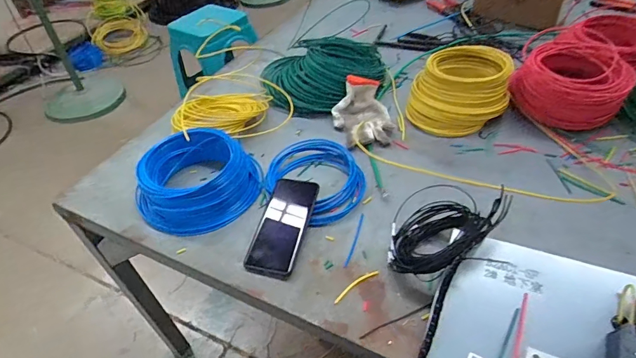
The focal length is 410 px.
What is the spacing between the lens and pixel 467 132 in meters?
0.784

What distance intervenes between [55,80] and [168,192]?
194.2 centimetres

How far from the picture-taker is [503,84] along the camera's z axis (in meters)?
0.769

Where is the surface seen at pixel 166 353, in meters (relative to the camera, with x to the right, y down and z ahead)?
(-0.424, 0.489, 1.156)

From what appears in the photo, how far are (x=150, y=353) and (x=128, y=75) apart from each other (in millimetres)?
1526

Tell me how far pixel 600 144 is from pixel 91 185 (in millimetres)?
908

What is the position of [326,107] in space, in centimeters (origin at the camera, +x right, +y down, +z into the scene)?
(1.7, -14.5, 83.8)

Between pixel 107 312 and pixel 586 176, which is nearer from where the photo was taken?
pixel 586 176

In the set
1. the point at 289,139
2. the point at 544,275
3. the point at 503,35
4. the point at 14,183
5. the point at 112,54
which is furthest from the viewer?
the point at 112,54

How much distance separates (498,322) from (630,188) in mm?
375

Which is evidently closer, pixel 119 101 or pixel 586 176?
pixel 586 176

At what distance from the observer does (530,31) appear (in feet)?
3.261

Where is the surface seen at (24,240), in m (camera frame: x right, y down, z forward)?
(-1.048, 0.219, 1.475)

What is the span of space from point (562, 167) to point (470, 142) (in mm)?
158

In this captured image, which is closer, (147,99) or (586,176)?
(586,176)

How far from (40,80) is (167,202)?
6.906 ft

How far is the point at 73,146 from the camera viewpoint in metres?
2.090

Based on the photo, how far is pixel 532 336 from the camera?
471mm

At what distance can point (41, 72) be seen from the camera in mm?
2301

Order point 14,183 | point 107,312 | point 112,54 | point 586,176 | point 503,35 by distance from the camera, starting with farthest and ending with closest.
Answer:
point 112,54
point 14,183
point 107,312
point 503,35
point 586,176

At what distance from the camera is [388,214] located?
660mm

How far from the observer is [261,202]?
2.280 ft

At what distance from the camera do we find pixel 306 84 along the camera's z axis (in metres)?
0.870
